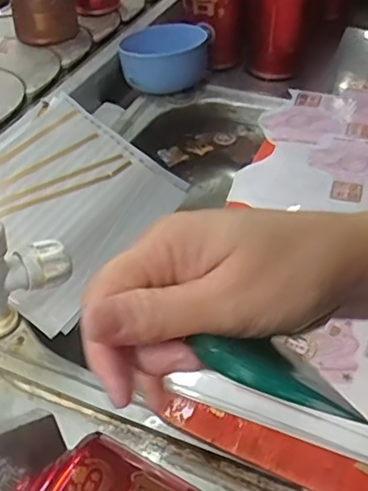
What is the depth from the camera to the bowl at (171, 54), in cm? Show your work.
Edge pixels: (118, 58), (209, 58)
Real span across the view ≈ 11.4 cm
Span in the image = 209 − 118 = 91 px
Focal length ≈ 550 px
Depth = focal length × real span ÷ span in the image = 550 × 11.4 ÷ 91 = 68.9 cm
